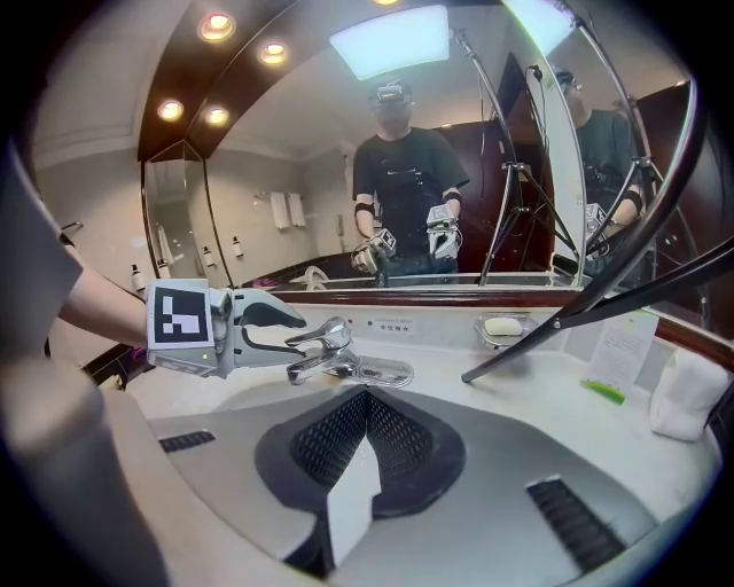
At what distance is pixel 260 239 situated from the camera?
1403 mm

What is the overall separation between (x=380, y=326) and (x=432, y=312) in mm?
123

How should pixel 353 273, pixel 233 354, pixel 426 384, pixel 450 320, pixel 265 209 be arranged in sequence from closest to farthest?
1. pixel 233 354
2. pixel 426 384
3. pixel 450 320
4. pixel 265 209
5. pixel 353 273

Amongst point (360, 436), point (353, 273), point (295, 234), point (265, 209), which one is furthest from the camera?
point (353, 273)

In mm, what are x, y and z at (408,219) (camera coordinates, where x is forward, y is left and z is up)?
(812, -203, 385)

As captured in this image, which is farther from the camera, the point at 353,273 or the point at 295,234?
the point at 353,273

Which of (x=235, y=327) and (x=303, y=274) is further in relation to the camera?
(x=303, y=274)

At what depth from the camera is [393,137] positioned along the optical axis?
0.66 metres

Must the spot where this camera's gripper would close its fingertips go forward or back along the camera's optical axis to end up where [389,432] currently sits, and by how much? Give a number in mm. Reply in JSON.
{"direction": "back", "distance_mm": 23}

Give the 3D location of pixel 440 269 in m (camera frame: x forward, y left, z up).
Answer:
(0.858, -0.379, 0.139)

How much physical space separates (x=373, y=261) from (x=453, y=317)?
0.28 meters

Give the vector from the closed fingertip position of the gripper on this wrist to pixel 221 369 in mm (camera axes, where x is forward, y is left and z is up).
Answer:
(49, 161, -31)

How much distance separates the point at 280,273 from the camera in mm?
1622

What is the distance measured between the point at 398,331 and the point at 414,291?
100 mm

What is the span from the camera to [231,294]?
190mm

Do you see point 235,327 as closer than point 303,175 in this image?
Yes

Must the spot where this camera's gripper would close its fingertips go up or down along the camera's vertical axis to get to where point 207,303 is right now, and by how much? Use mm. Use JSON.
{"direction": "up", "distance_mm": 46}

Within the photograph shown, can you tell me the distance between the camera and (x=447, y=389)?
0.25 m

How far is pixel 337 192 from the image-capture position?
1.74m

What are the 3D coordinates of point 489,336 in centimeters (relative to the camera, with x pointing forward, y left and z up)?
(23.0, -18.4, -6.1)

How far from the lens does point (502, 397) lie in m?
0.20

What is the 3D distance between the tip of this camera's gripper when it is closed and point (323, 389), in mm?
240

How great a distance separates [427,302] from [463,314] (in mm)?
72

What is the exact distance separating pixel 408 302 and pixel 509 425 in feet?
0.96

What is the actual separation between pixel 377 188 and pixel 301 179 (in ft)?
4.87

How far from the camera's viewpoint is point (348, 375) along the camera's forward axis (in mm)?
321

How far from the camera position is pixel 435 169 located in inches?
26.61
